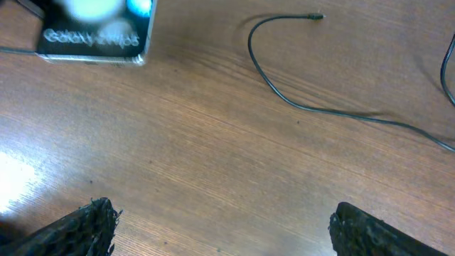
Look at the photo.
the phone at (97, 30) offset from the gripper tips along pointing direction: 8.1 cm
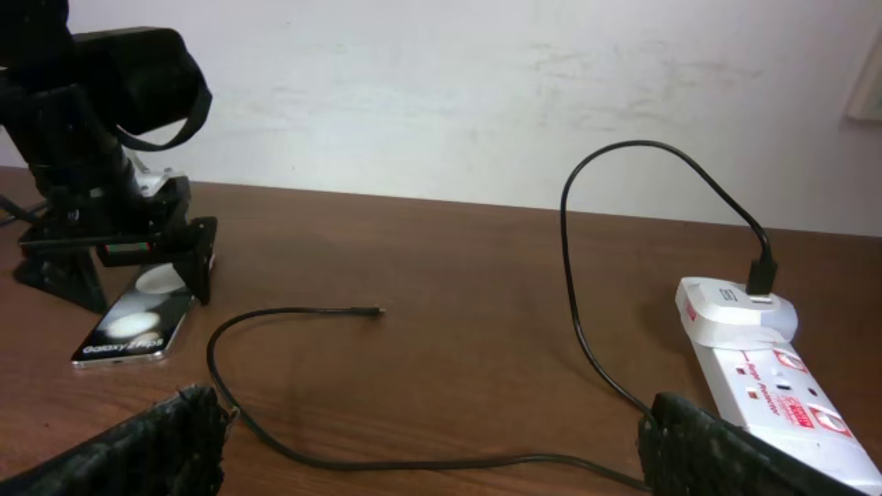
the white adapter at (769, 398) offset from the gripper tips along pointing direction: 15.1 cm
